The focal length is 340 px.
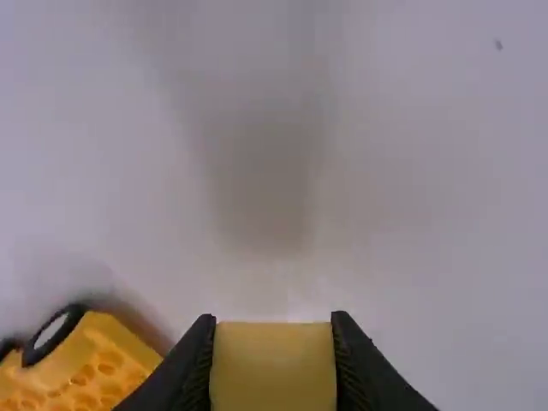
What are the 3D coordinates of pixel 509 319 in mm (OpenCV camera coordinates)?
(106, 50, 151)

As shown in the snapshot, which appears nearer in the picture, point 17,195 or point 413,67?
point 413,67

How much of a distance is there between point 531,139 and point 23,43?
158 mm

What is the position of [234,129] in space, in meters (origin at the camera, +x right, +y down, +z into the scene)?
(-0.013, -0.026, 0.108)

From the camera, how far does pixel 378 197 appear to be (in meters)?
0.120

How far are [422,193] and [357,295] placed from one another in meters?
0.052

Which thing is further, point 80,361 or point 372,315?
point 372,315

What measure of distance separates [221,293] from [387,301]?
0.235 ft

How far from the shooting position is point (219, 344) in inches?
3.46

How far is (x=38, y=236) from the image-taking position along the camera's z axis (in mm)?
129

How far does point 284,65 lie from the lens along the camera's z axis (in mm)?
98

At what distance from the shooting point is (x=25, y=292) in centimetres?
14.3

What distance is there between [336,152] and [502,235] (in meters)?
0.074

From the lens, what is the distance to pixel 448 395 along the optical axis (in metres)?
0.180

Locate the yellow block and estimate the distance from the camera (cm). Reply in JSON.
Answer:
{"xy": [274, 369], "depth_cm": 8.3}

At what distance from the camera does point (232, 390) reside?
8.1 cm

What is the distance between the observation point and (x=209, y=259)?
0.134 m

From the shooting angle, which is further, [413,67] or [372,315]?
[372,315]
